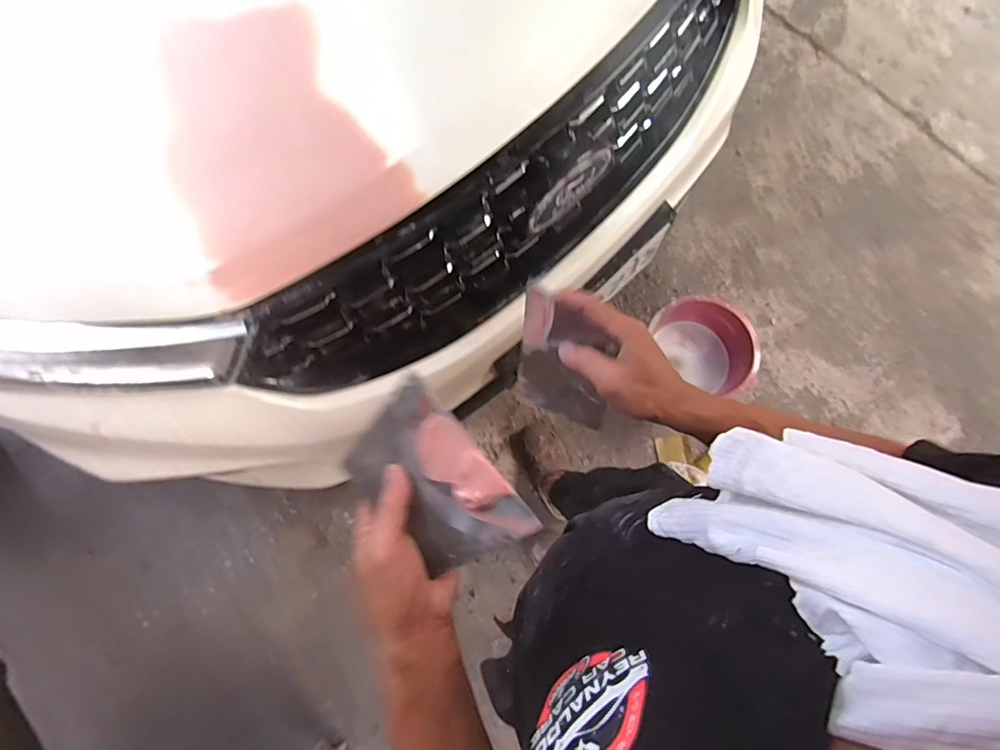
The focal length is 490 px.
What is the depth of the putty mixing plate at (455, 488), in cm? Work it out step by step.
Endpoints: (402, 383), (534, 534)
Physical span ~ 14.7 cm
Span in the image = sqrt((534 - 402)**2 + (534 - 383)**2) = 201 px
Distance from the camera = focal length * physical span / span in the image = 490 * 14.7 / 201 = 35.8 cm
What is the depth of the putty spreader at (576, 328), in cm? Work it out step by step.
Endpoints: (533, 284), (597, 428)
Physical span ~ 15.0 cm
Span in the image = sqrt((597 - 533)**2 + (428 - 284)**2) = 158 px
Distance from the camera = focal length * physical span / span in the image = 490 * 15.0 / 158 = 46.5 cm
